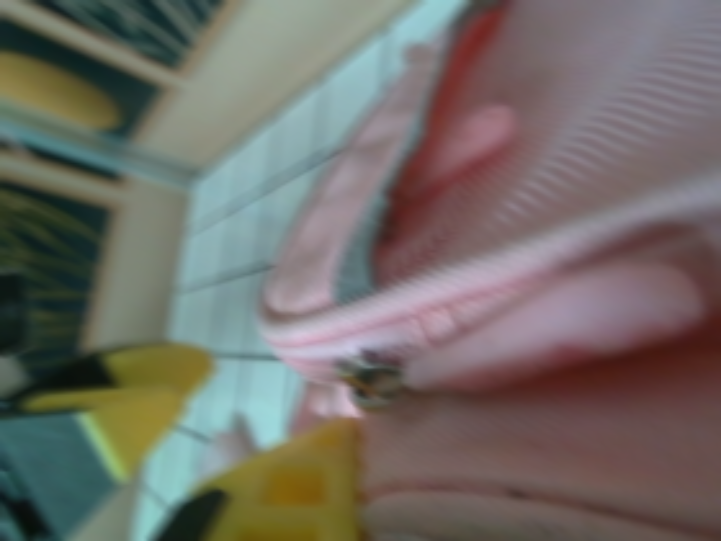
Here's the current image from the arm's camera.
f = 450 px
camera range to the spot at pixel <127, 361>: 25.7 cm
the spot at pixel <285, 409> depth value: 40.5 cm
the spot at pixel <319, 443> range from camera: 7.8 cm
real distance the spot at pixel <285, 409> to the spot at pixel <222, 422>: 13.8 cm
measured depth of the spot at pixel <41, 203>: 69.8 cm
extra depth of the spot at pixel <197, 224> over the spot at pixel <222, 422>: 21.8 cm
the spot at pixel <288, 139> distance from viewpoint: 51.6 cm
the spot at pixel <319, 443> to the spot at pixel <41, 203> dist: 80.9 cm
